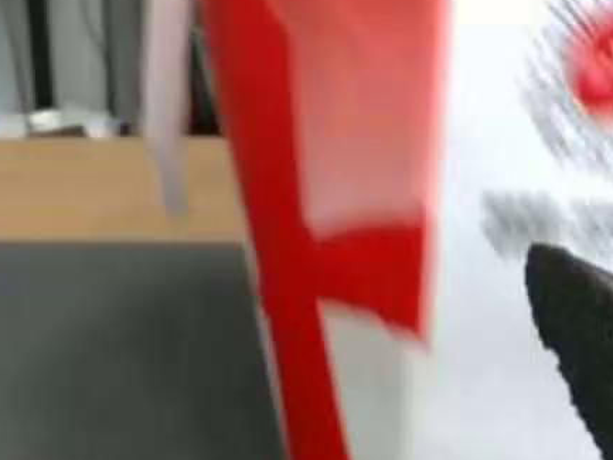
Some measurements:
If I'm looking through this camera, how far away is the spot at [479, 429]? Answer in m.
0.226 metres

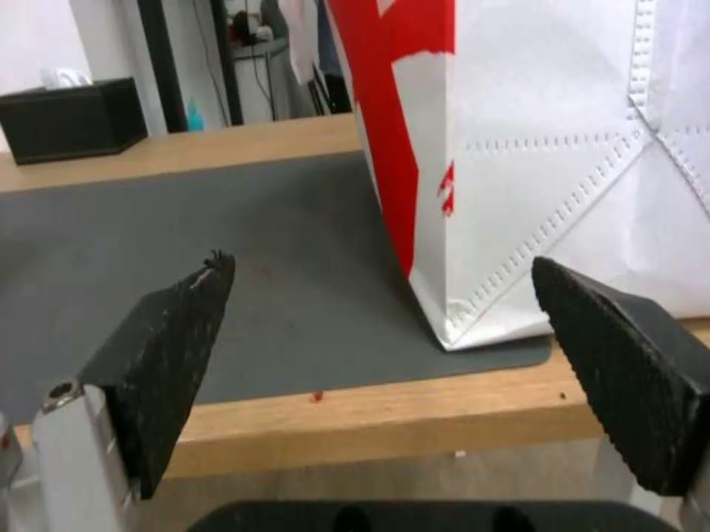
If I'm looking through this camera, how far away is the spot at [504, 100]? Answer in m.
0.183 metres

